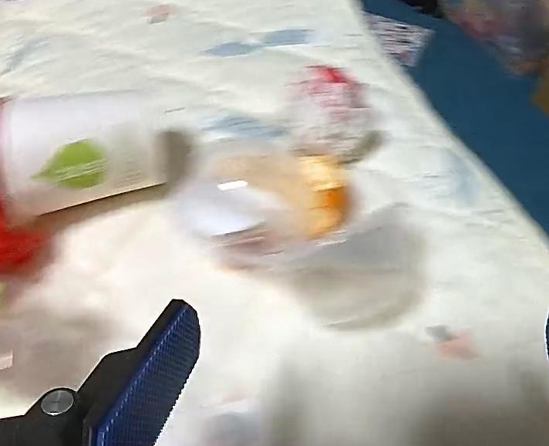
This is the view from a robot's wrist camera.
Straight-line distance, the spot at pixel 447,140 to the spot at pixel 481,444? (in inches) 7.4 in.
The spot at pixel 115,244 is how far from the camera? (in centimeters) 23.9 cm.
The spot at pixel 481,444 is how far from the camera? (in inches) 6.7 in.
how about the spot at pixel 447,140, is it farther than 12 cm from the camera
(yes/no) Yes.
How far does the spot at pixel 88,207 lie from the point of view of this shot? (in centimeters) 25.4 cm.
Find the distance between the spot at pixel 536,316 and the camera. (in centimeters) 20.5 cm.
